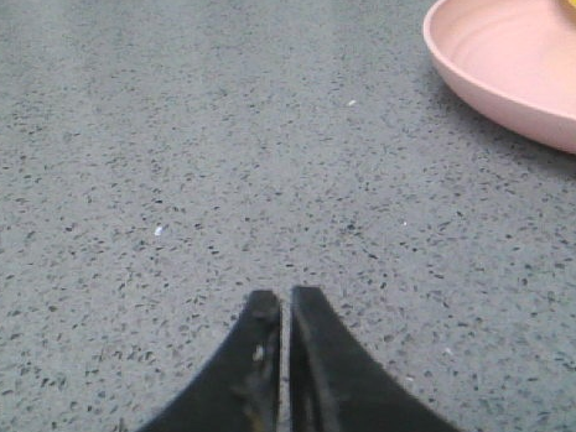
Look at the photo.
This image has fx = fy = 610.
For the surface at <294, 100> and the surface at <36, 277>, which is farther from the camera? the surface at <294, 100>
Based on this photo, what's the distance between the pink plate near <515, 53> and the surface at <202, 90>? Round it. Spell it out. sixteen centimetres
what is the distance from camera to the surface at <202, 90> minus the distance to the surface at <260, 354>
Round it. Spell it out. twenty-three centimetres
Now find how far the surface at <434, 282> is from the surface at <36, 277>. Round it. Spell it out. thirteen centimetres
